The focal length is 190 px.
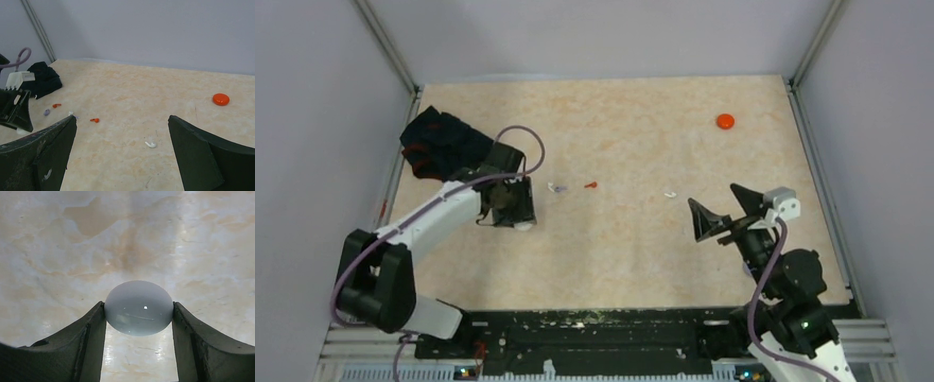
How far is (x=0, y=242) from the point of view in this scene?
164 millimetres

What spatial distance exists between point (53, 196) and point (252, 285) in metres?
0.22

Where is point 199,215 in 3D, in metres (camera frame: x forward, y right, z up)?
(0.166, 0.065, 0.064)

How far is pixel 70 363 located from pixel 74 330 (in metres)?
0.02

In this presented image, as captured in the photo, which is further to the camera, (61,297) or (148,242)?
(61,297)

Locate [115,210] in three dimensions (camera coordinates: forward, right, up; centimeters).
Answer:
(15.8, -1.0, 6.3)

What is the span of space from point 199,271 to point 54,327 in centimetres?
16.8

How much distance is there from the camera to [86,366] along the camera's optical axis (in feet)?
0.30

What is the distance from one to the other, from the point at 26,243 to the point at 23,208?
2.9cm

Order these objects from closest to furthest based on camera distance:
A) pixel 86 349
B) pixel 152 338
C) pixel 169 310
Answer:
pixel 86 349 < pixel 169 310 < pixel 152 338

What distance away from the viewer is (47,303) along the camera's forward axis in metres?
0.20

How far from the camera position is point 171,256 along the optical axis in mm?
185

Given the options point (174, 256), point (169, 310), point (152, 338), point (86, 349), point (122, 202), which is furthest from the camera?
point (152, 338)

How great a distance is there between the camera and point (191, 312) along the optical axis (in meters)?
0.22

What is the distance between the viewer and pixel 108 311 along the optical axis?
13.3cm

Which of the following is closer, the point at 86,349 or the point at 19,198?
the point at 86,349

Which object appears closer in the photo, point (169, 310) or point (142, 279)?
point (169, 310)

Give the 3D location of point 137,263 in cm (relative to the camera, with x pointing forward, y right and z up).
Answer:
(18.5, 1.0, 2.3)

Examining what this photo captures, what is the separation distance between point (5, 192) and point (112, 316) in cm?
12.2

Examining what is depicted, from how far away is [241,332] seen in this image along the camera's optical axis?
253 mm

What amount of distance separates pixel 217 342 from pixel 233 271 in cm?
15.5

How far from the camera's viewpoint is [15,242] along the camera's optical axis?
165 millimetres

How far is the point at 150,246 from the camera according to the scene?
17.7cm
